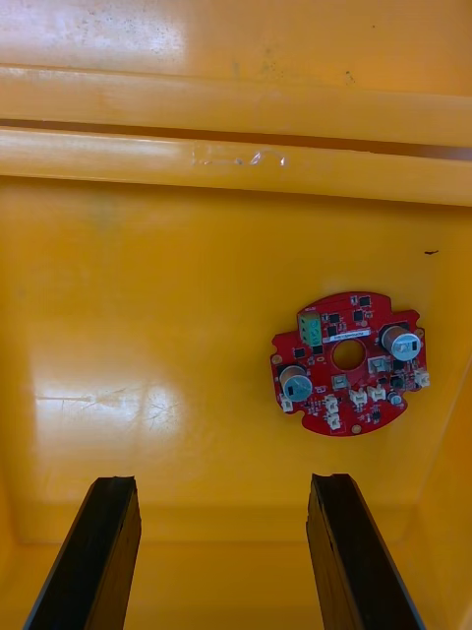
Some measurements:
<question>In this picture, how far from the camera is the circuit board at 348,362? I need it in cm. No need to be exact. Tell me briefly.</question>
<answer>In this image, the depth of the circuit board at 348,362 is roughly 23 cm.</answer>
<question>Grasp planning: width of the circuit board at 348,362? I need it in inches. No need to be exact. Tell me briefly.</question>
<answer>The width across the circuit board at 348,362 works out to 4 in.</answer>
